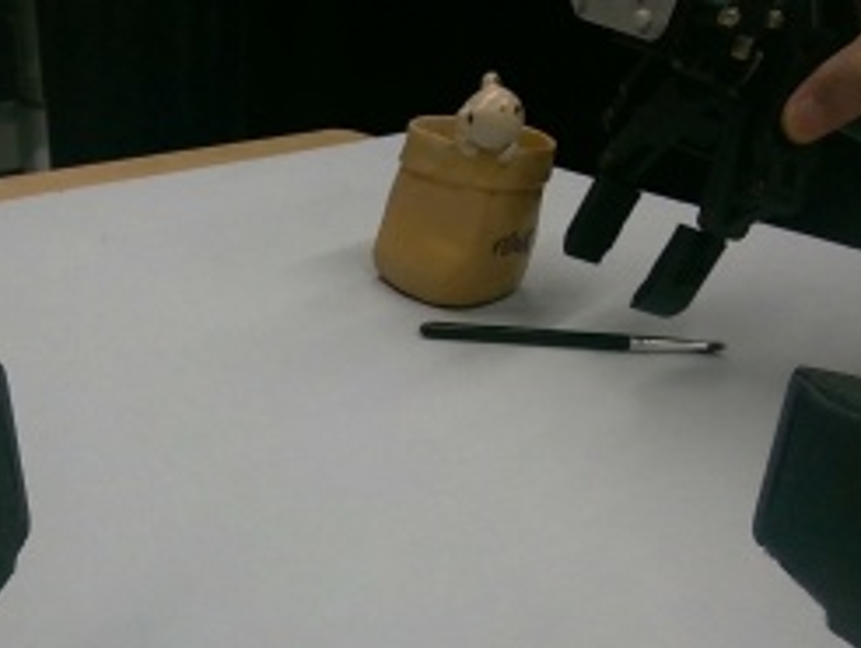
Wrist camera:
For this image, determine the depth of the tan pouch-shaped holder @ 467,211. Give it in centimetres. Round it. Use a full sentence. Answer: The depth of the tan pouch-shaped holder @ 467,211 is 36 centimetres.
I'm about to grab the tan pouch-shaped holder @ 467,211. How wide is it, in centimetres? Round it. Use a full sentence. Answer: The width across the tan pouch-shaped holder @ 467,211 works out to 7 centimetres.
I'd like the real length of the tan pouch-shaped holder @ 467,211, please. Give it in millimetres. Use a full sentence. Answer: The overall length of the tan pouch-shaped holder @ 467,211 works out to 104 millimetres.
